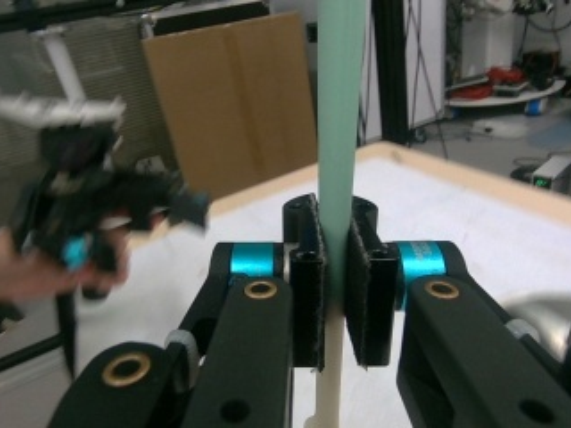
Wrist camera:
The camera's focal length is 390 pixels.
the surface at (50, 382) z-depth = 1.26 m
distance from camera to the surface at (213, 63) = 1.84 m
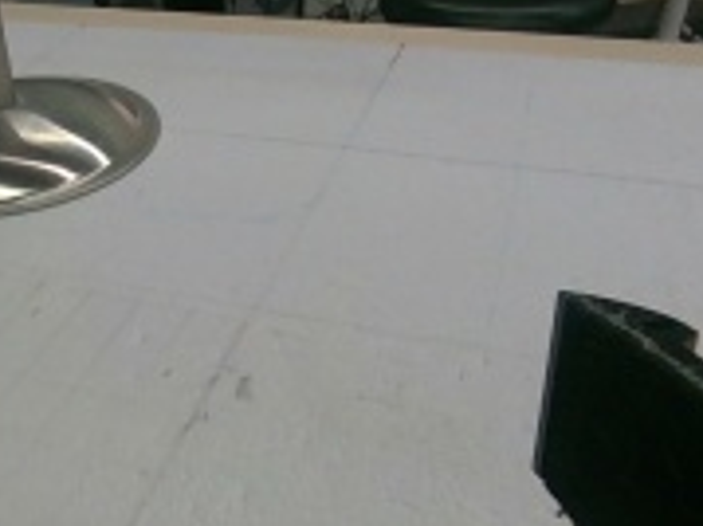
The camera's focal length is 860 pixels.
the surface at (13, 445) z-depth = 0.23 m
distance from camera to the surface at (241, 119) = 0.41 m
